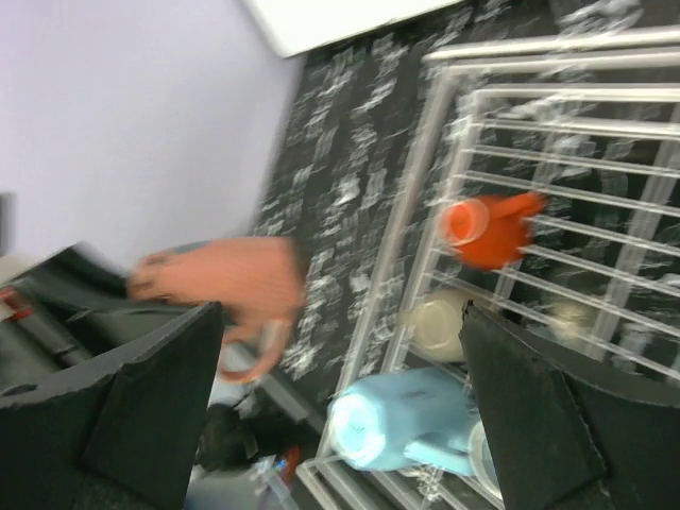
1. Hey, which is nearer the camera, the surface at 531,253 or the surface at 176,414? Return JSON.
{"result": "surface at 176,414"}
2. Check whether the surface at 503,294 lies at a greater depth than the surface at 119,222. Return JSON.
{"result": false}
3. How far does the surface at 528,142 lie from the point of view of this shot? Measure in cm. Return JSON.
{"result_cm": 41.3}
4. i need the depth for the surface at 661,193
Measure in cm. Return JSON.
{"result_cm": 32.6}
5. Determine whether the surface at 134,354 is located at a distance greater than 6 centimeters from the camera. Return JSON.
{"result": true}
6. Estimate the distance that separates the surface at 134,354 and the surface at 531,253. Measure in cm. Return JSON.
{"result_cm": 37.7}
